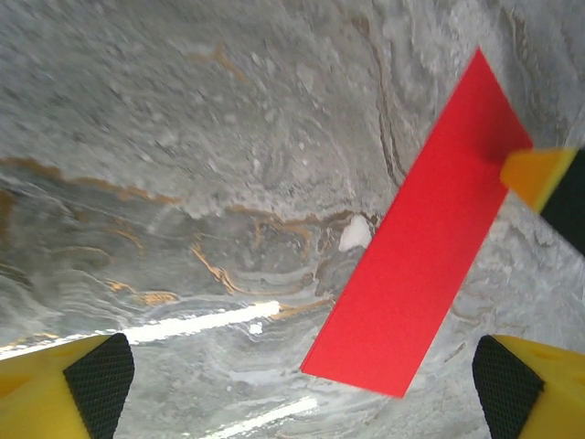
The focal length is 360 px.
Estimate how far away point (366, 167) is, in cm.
16.6
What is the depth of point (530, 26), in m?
0.207
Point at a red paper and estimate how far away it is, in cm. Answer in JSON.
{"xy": [372, 343], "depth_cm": 20.2}
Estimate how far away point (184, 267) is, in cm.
13.0
